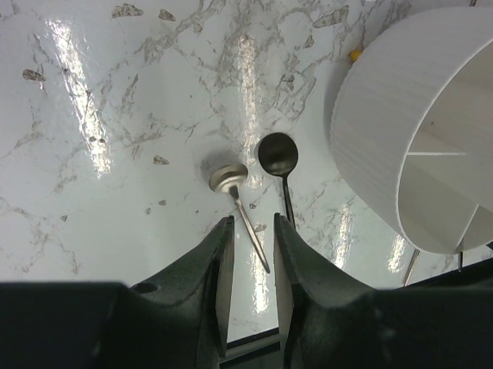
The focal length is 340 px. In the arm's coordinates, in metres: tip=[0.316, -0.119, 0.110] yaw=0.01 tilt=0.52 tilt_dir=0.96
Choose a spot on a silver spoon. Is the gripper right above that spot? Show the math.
Silver spoon: at (226, 180)
Spot straight below the gripper: (208, 145)
Error right in the picture ≈ 0.009 m
Error up in the picture ≈ -0.023 m
Picture right, in the arm's axes = (cos(yaw), sin(yaw)) = (cos(0.01), sin(0.01)) = (1.000, 0.010)
Picture up, in the arm's axes = (-sin(yaw), cos(yaw)) = (-0.010, 1.000)
Move = error right * picture right + error up * picture up = 0.009 * (1.000, 0.010) + (-0.023) * (-0.010, 1.000) = (0.009, -0.023) m
New position = tip + move = (0.316, -0.119) + (0.009, -0.023) = (0.325, -0.142) m
Distance to move = sqrt(0.009^2 + (-0.023)^2) = 0.025 m
Lined up (within 0.02 m)? 0.025 >= 0.02, so no
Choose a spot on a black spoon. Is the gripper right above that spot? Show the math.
Black spoon: at (277, 151)
Spot straight below the gripper: (208, 145)
Error right in the picture ≈ 0.050 m
Error up in the picture ≈ -0.009 m
Picture right, in the arm's axes = (cos(yaw), sin(yaw)) = (cos(0.01), sin(0.01)) = (1.000, 0.010)
Picture up, in the arm's axes = (-sin(yaw), cos(yaw)) = (-0.010, 1.000)
Move = error right * picture right + error up * picture up = 0.050 * (1.000, 0.010) + (-0.009) * (-0.010, 1.000) = (0.050, -0.008) m
New position = tip + move = (0.316, -0.119) + (0.050, -0.008) = (0.366, -0.127) m
Distance to move = sqrt(0.050^2 + (-0.008)^2) = 0.051 m
Lined up (within 0.02 m)? 0.051 >= 0.02, so no
